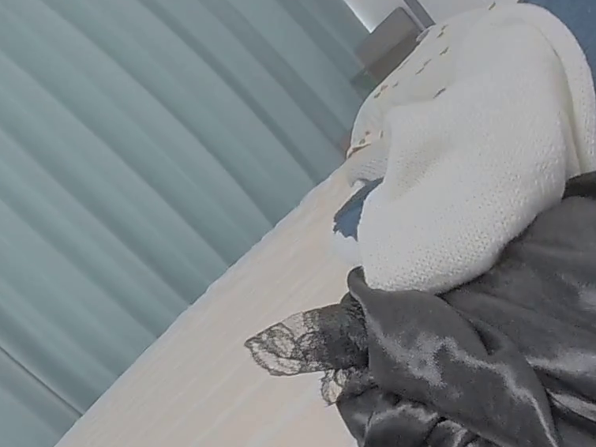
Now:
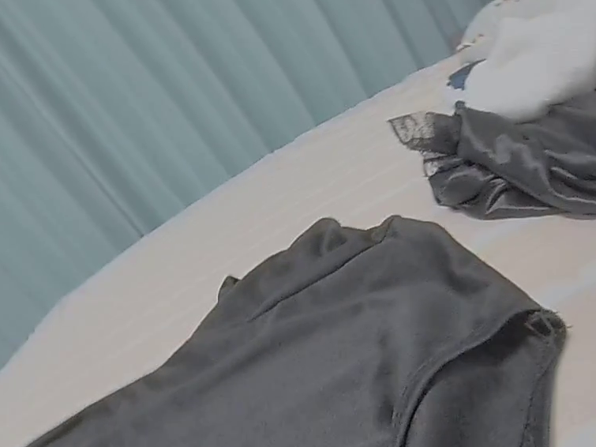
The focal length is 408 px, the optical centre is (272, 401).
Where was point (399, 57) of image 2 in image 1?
[293, 175]
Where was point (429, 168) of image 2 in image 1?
[332, 390]
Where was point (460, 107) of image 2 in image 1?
[357, 283]
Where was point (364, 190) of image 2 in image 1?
[263, 395]
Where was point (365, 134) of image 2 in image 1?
[266, 284]
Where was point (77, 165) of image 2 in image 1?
[1, 352]
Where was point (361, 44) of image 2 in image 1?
[253, 173]
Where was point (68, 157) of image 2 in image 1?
out of view
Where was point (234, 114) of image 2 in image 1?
[144, 272]
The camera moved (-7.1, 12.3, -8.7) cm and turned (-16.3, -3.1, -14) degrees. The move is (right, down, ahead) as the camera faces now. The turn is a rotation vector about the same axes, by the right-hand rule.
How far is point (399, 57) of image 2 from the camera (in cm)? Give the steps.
Same point in image 1: (293, 175)
Lens distortion: too large to triangulate
Depth by eye ≈ 107.9 cm
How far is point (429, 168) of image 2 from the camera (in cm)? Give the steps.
Same point in image 1: (332, 390)
Lens distortion: too large to triangulate
Depth by eye ≈ 26.6 cm
